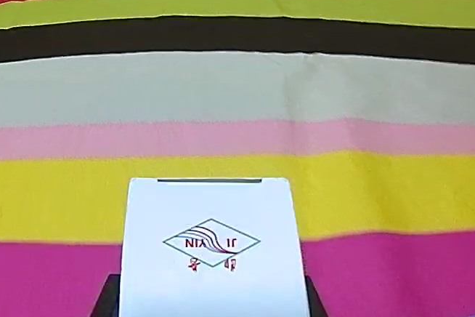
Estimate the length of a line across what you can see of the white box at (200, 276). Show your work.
Real span ≈ 3.9 cm
Opposite edges: (121, 276), (303, 276)
Span in pixels = 303 - 121 = 182 px
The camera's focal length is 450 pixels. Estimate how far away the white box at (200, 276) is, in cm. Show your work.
Distance from the camera = focal length * real span / span in pixels = 450 * 3.9 / 182 = 9.6 cm
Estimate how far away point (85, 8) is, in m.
0.299
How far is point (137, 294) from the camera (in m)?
0.092
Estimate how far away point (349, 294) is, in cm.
15.9
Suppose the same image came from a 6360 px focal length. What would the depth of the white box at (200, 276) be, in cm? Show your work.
Distance from the camera = focal length * real span / span in pixels = 6360 * 3.9 / 182 = 136.3 cm
